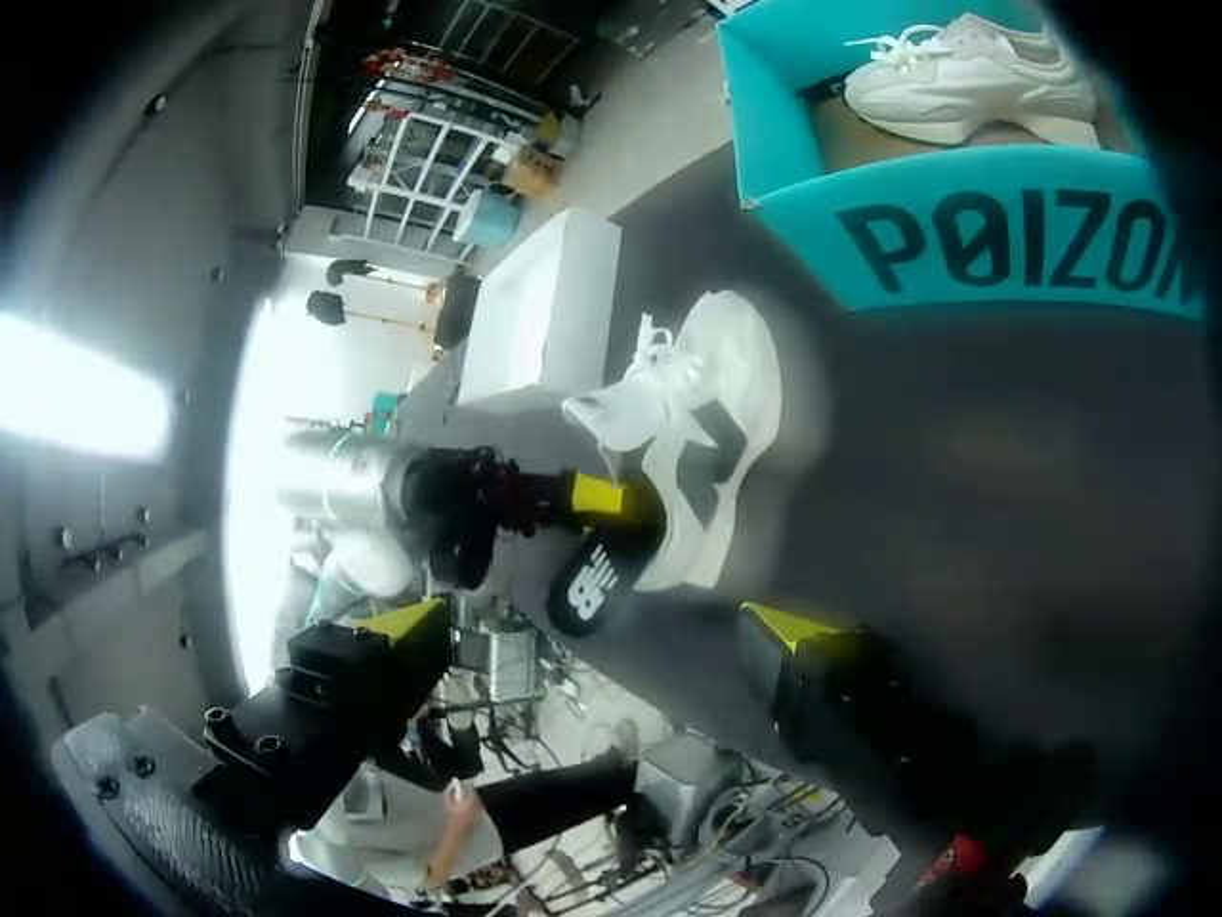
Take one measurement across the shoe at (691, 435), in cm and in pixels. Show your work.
True span: about 21.0 cm
Endpoints: (645, 320), (732, 534)
Span in pixels = sqrt((732 - 645)^2 + (534 - 320)^2) = 231 px
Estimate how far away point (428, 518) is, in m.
0.31
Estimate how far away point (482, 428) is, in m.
0.95
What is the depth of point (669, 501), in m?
0.31
